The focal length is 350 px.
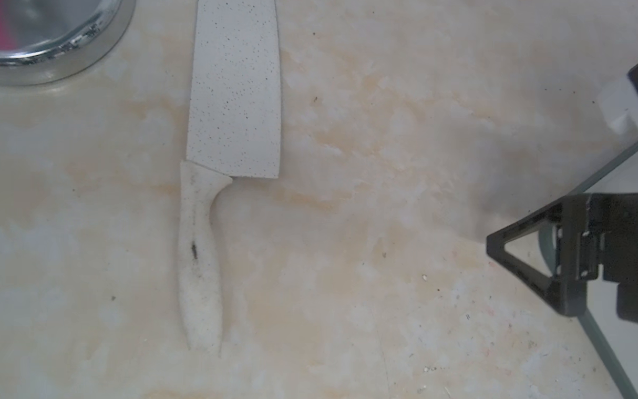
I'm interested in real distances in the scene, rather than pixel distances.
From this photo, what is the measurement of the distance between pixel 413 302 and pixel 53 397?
23.8cm

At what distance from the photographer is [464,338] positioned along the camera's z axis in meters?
0.267

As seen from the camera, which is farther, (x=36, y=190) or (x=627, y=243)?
(x=36, y=190)

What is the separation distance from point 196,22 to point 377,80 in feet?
0.491

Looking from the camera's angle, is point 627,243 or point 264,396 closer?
point 627,243

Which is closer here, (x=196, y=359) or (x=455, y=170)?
(x=196, y=359)

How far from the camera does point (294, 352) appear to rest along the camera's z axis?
23.8 cm

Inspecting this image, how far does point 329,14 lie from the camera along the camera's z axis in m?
0.306

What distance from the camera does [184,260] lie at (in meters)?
0.217

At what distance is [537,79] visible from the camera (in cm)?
34.8

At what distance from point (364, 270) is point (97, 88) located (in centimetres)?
22.5

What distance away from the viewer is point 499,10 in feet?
1.176

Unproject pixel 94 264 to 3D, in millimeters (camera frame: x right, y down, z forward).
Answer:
(-143, 39, 224)

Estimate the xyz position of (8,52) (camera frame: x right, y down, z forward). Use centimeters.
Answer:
(-19.3, -8.6, 22.1)

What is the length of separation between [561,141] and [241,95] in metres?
0.297

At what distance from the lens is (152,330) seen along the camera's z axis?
0.730 feet

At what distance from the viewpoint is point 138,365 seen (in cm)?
21.7

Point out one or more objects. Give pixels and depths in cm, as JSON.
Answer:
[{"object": "knife", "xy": [235, 96], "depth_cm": 26.7}]
